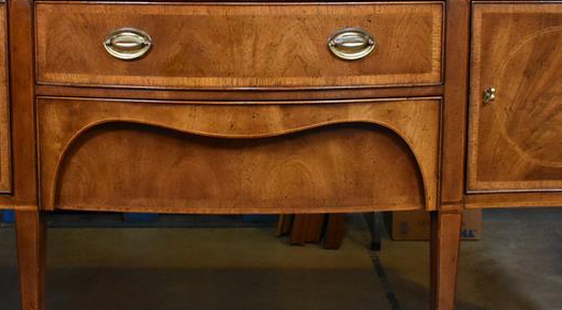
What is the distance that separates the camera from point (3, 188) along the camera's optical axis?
197 cm

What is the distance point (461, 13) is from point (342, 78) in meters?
0.25

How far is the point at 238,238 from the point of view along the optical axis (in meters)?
3.64

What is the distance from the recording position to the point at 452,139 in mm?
1978

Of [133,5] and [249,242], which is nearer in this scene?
[133,5]

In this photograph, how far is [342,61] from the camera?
1.93 metres

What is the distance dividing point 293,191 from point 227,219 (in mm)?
1936

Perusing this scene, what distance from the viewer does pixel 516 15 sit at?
6.43 ft

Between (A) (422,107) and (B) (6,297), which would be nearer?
(A) (422,107)

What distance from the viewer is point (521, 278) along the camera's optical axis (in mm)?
3153

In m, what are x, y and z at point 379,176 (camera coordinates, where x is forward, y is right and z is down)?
(2.01, 0.19, 0.04)

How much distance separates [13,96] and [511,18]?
93cm

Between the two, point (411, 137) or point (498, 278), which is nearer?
point (411, 137)

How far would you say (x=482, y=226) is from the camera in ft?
12.2

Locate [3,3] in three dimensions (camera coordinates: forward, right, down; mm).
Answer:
(1898, -503, -275)

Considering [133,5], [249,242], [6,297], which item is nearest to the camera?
[133,5]

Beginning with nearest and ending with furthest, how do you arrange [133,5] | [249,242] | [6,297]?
[133,5] < [6,297] < [249,242]

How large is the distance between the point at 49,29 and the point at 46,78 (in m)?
0.09

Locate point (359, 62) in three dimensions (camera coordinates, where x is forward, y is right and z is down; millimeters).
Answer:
(1931, 142, -169)

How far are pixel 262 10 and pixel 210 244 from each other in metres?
1.77

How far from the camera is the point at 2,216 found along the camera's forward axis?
3.82 metres

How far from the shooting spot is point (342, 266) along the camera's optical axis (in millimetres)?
3267

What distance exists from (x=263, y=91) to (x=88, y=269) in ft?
4.85
